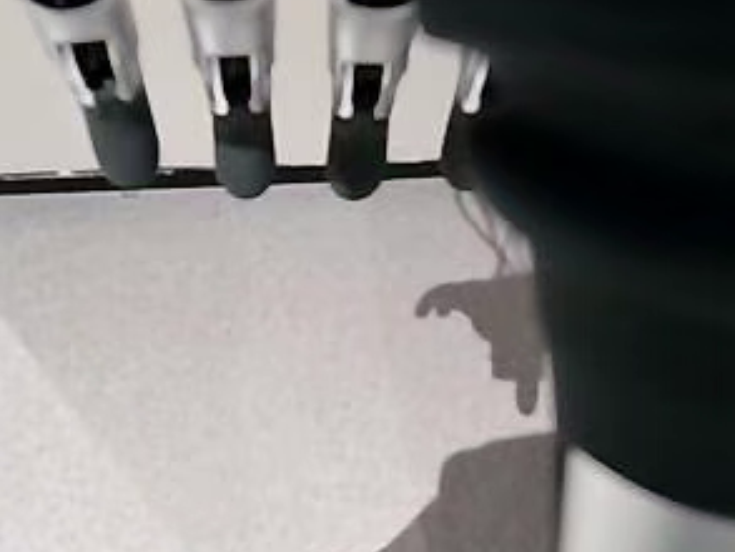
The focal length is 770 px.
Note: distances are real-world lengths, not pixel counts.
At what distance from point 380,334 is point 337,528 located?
0.557 feet

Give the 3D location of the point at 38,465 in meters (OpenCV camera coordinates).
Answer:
(-0.245, 0.138, 0.542)

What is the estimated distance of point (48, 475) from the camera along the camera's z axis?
539 millimetres

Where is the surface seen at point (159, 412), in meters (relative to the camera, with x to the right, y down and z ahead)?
(-0.163, 0.105, 0.582)

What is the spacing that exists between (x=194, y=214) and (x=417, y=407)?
24.9 cm

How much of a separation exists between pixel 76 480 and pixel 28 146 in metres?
0.247

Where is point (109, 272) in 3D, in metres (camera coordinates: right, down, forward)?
(-0.212, -0.003, 0.630)

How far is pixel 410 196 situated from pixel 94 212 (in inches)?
10.75

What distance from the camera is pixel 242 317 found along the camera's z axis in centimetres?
63.5

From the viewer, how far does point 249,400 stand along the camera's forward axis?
1.977 ft

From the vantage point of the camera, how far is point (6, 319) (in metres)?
0.591

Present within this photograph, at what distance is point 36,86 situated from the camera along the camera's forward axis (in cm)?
53.9

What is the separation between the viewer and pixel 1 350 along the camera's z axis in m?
0.578

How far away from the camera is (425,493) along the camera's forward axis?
593mm

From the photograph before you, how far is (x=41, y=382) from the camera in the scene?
573 millimetres

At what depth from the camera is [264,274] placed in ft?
2.159
